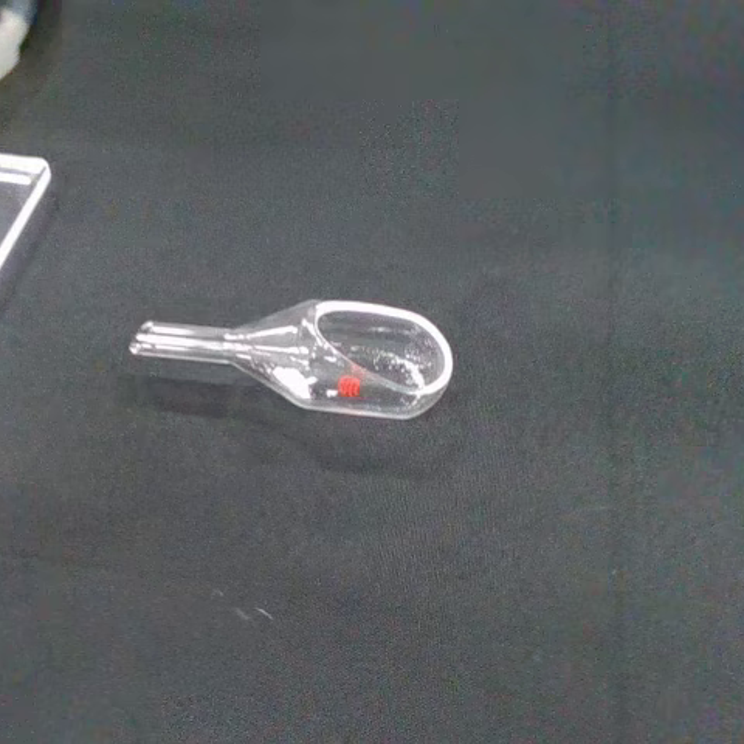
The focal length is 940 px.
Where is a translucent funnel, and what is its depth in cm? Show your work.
Position in the image: (338, 357)
Edge pixels: (136, 334), (451, 369)
Span in pixels = √((451 - 136)² + (369 - 334)²) = 317 px
Actual span ≈ 10.8 cm
Distance = focal length · actual span / span in pixels = 940 · 10.8 / 317 = 32.0 cm
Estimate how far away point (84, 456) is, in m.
0.308
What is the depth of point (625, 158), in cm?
38.1
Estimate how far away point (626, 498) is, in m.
0.287
